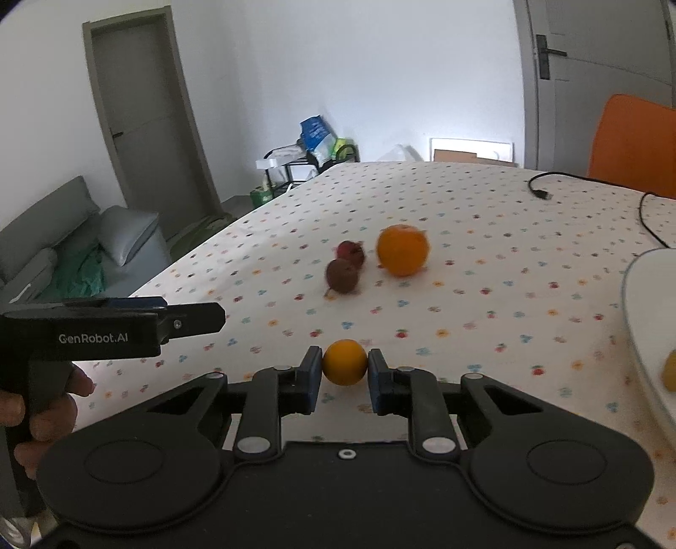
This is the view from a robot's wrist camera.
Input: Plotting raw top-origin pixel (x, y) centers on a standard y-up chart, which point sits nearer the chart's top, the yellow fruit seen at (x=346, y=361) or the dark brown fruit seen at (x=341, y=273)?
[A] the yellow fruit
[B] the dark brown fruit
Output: [A]
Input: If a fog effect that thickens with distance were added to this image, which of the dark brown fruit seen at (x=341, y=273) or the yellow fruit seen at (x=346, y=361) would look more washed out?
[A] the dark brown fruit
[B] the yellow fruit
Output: [A]
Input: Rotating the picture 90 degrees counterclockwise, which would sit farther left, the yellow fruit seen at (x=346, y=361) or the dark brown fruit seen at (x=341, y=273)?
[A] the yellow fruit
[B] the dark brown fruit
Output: [B]
